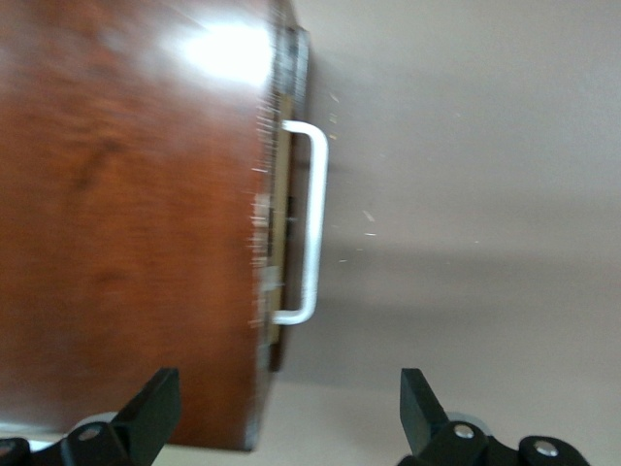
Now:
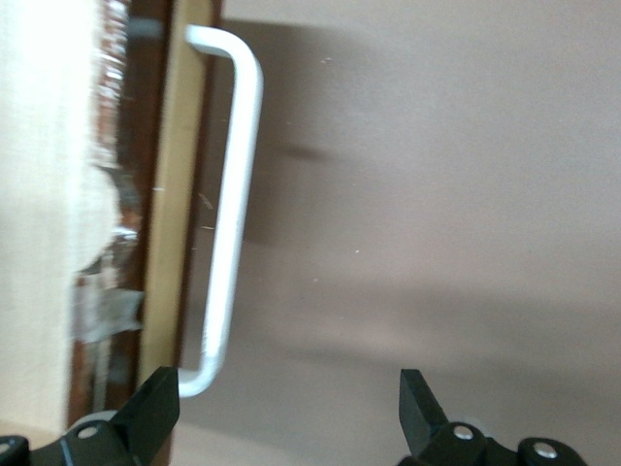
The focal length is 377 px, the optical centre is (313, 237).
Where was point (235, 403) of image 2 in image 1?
[388, 353]
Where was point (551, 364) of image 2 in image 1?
[601, 301]
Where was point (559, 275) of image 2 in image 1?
[607, 246]
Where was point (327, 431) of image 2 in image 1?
[455, 363]
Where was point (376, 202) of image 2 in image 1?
[490, 208]
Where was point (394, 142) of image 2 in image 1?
[503, 168]
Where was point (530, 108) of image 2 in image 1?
[591, 142]
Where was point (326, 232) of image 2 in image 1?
[455, 230]
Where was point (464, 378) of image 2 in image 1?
[546, 316]
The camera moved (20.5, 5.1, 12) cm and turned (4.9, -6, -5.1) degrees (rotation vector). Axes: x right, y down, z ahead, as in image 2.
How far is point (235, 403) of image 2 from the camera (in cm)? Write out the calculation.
Same point in image 1: (388, 353)
Lens distortion: small
Without the rotation = (388, 353) rotated by (-4.9, 6, 5.1) degrees = (420, 401)
Shift in x = 420 - 235 = 185 px
Pixels from centre = 420 - 313 = 107 px
Depth = (focal length · move right - pixels from centre · move ahead) / shift = (377 · 20.5 - 107 · 12) / 185 = (7728.5 - 1284) / 185 = 6444.5 / 185 = 34.8 cm
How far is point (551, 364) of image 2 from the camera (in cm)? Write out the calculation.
Same point in image 1: (601, 301)
Lens distortion: small
Without the rotation = (601, 301) rotated by (-4.9, 6, 5.1) degrees = (668, 373)
Shift in x = 668 - 551 = 117 px
Pixels from centre = 668 - 313 = 355 px
Depth = (focal length · move right - pixels from centre · move ahead) / shift = (377 · 20.5 - 355 · 12) / 117 = (7728.5 - 4260) / 117 = 3468.5 / 117 = 29.6 cm
